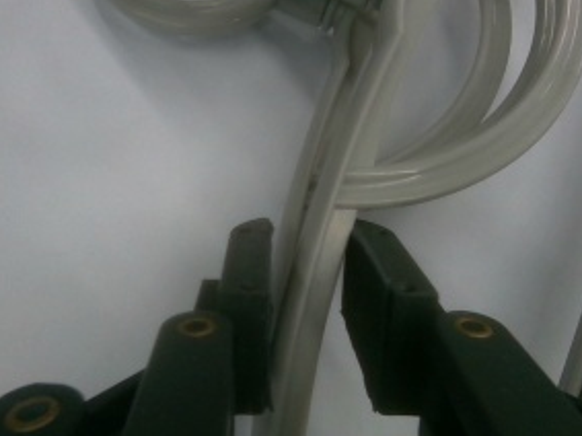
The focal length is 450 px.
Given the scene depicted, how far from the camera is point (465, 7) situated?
0.17 m

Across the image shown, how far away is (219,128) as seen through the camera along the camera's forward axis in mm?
140

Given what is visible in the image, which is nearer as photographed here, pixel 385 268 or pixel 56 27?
pixel 385 268

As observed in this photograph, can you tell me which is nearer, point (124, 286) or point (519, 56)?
point (124, 286)

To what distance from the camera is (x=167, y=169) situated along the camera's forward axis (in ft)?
0.44

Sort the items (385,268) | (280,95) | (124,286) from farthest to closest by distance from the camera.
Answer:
(280,95) > (124,286) > (385,268)

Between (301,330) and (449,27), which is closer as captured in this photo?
(301,330)

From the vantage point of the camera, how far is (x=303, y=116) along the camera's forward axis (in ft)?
0.48

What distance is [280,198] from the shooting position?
0.14 meters

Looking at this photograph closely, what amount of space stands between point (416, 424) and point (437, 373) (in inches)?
3.02

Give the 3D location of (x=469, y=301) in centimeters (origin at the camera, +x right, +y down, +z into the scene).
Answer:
(5.7, 2.7, 14.5)

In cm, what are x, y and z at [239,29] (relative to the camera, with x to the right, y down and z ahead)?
(-1.7, -6.2, 14.6)

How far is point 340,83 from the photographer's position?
10.6 cm

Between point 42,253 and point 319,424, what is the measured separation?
0.304 ft

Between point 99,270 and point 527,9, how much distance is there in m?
0.17

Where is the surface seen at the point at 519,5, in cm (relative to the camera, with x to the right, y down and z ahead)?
(8.4, -7.8, 17.0)

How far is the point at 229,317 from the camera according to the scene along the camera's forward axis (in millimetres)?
71

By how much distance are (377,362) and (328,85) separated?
0.220ft

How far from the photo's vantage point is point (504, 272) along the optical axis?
149 mm

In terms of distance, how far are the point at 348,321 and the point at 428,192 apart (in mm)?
31

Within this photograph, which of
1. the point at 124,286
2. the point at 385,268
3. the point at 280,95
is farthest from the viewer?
the point at 280,95

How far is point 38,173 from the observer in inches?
4.95

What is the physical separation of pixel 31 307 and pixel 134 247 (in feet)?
0.10
